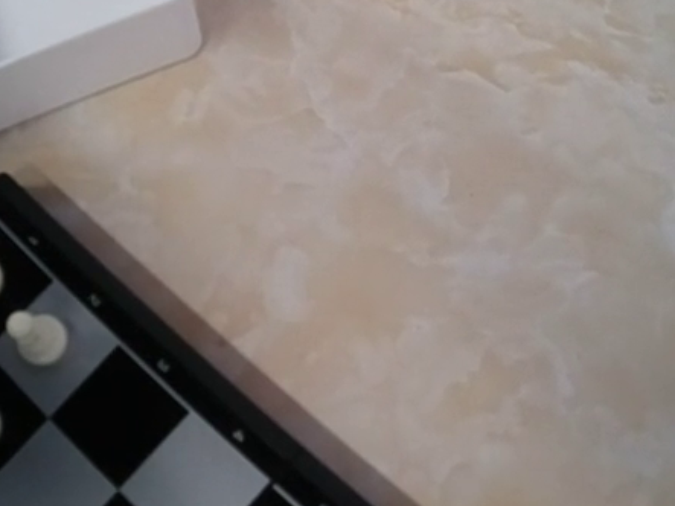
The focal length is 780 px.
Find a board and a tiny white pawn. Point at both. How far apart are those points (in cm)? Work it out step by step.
Board: at (131, 457), depth ≈ 22.2 cm
Tiny white pawn: at (40, 336), depth ≈ 23.2 cm
Offset across the image ≈ 4.6 cm
Depth offset = 23.2 - 22.2 = 1.0 cm
Straight-line distance = √(offset across the image² + depth offset²) = √(4.6² + 1.0²) = 4.7 cm
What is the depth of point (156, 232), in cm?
26.8
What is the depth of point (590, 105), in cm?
27.6
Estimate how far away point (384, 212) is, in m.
0.265
